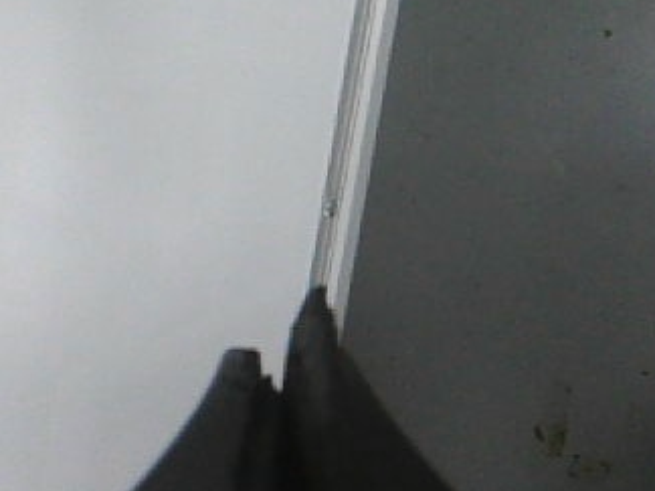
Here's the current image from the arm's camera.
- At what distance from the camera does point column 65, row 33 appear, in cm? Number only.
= 23.1
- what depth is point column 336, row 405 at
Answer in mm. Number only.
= 105
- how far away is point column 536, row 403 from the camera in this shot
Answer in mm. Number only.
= 975
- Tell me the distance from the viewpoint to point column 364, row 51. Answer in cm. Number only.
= 29.2
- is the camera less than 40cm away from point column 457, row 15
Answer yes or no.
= No.
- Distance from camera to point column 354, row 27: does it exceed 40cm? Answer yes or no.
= No.
